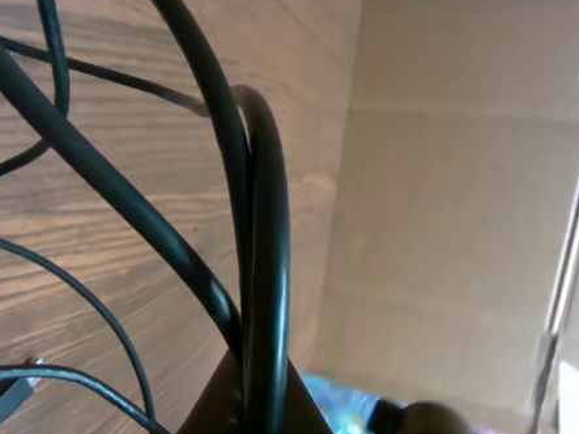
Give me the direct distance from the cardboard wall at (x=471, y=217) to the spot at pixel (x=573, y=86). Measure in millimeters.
Roughly 273 millimeters in a straight line.
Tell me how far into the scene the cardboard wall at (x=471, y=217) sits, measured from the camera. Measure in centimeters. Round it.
Around 83 centimeters.
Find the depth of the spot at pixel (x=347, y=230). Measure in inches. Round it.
Estimated at 36 inches.
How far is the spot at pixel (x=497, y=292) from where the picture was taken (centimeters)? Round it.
That's 83 centimeters.
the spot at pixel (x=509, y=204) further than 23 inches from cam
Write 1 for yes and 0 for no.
1
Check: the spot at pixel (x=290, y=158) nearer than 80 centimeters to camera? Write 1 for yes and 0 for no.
1
